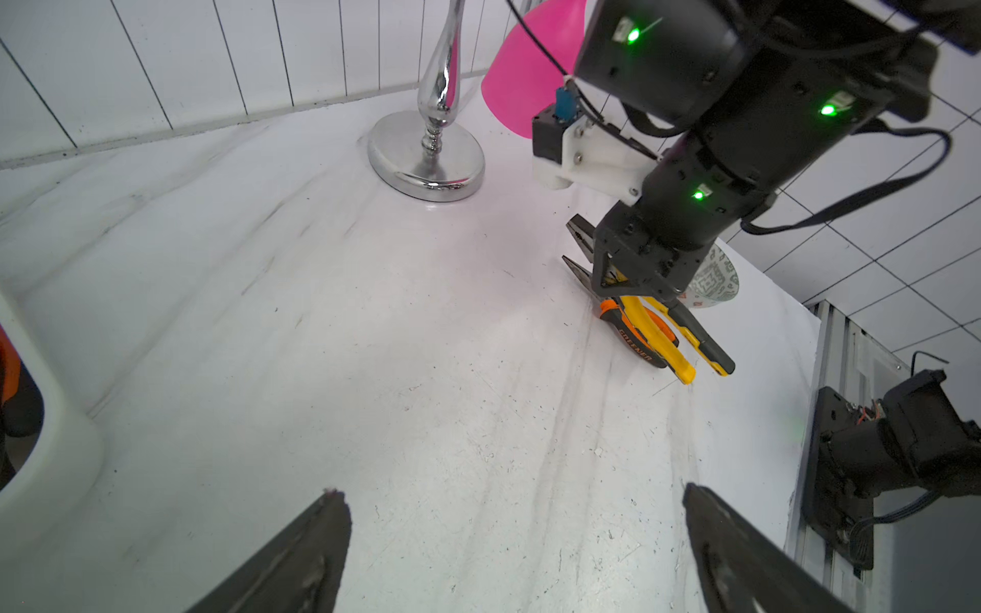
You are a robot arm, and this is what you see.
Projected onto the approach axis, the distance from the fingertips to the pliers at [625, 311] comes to 253 millimetres.
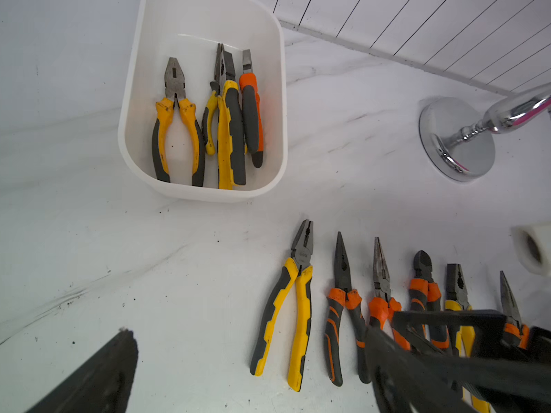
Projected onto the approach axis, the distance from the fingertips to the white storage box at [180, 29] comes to 319 millimetres.
